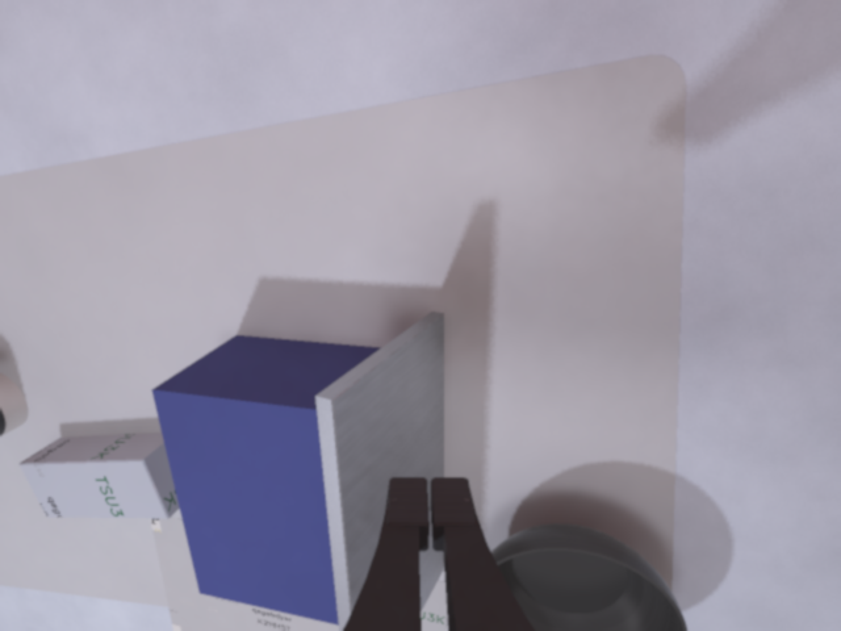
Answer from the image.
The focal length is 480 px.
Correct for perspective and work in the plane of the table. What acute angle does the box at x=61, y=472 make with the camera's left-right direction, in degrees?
approx. 12°
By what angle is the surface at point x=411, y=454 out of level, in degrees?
approx. 77°
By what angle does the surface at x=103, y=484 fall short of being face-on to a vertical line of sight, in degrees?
approx. 0°
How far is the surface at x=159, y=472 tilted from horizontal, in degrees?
approx. 90°
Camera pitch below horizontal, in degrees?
approx. 66°
